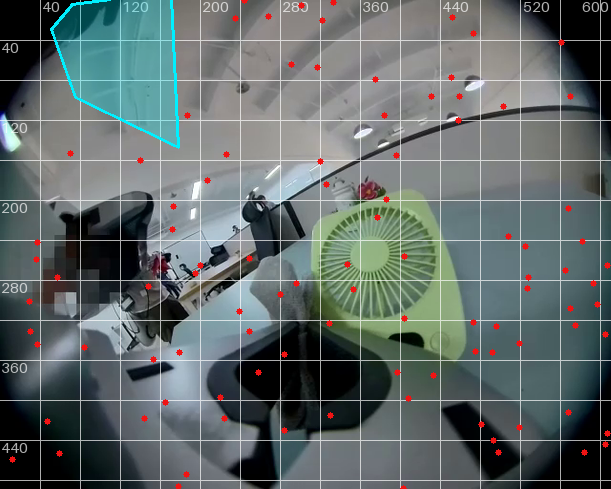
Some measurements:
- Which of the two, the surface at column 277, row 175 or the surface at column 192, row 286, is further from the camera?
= surface at column 277, row 175
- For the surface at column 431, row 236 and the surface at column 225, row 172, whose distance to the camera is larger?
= surface at column 225, row 172
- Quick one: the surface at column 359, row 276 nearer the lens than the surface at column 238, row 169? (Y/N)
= Y
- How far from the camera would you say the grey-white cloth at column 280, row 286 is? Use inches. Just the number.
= 4.7
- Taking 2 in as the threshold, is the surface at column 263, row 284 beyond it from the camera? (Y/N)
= Y
